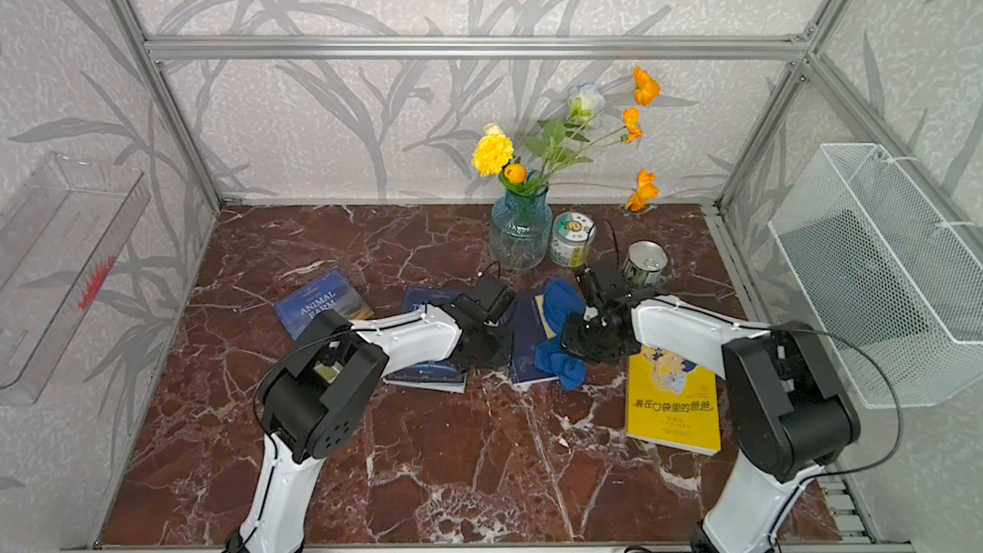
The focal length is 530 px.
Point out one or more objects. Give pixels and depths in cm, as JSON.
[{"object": "green labelled tin can", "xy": [574, 230], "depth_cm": 106.8}, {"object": "glass vase with flowers", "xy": [521, 224], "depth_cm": 104.2}, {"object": "white wire mesh basket", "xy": [936, 332], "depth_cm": 60.1}]
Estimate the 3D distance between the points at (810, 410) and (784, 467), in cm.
6.0
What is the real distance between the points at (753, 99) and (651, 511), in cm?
80.3
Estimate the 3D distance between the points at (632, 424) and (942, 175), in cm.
56.6
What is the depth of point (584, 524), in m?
0.805
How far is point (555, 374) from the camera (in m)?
0.931
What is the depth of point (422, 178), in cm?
122.8
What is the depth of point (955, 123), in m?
0.719
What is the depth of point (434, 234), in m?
1.177
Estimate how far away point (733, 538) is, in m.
0.622
